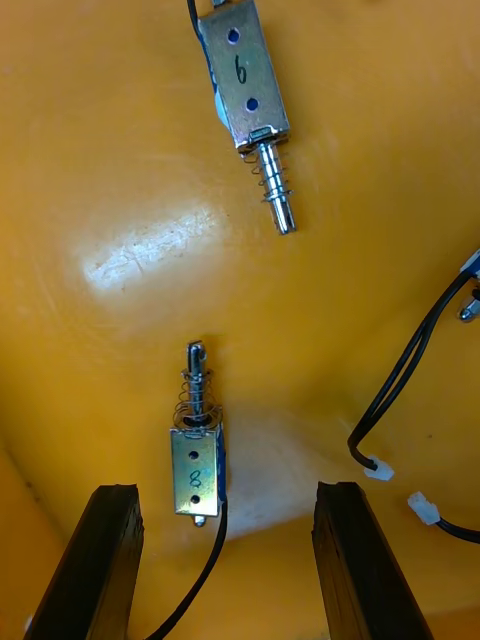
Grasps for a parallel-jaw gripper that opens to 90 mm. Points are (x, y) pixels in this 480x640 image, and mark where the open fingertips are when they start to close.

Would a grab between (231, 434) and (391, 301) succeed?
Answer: No

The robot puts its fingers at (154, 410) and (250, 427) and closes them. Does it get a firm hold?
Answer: Yes

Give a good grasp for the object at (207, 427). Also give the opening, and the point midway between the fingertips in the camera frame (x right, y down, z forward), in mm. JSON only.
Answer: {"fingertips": [[143, 418], [259, 418]], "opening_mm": 37, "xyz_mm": [-9, 34, 122]}

